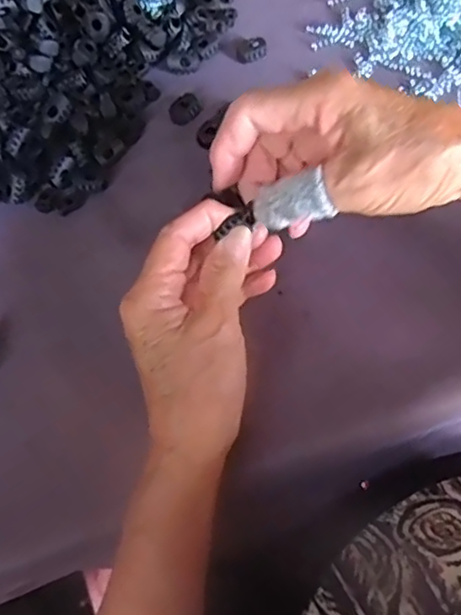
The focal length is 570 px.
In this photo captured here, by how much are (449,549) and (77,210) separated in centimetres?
30.0

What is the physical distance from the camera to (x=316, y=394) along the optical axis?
34.8 cm

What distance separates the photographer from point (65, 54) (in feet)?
1.30

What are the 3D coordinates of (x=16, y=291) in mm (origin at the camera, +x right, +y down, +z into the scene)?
(-131, -9, 357)

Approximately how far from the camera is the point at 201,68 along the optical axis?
411 millimetres

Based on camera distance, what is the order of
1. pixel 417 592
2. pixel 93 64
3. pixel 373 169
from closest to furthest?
pixel 373 169 < pixel 417 592 < pixel 93 64

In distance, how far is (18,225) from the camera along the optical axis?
371 mm

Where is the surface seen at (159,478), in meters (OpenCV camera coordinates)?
(-0.033, 0.081, 0.272)

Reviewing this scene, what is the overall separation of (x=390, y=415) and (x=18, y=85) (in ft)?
1.06

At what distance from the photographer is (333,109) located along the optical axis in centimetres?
26.5

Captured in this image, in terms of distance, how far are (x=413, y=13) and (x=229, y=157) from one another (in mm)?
229

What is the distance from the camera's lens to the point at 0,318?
350 mm

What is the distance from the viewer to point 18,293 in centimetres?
35.7

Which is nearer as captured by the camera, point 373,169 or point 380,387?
point 373,169

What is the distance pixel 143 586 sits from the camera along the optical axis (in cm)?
26.5

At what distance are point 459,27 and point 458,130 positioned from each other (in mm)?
208

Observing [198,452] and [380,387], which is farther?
[380,387]

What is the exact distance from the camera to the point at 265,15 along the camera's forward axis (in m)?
0.43

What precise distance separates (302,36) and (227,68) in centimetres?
6.4

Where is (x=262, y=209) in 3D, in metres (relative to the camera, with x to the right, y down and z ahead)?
(0.017, -0.051, 0.295)

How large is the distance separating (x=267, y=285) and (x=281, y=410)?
0.250 feet

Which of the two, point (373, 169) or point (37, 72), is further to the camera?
point (37, 72)

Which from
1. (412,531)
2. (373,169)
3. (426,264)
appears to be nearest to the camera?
(373,169)
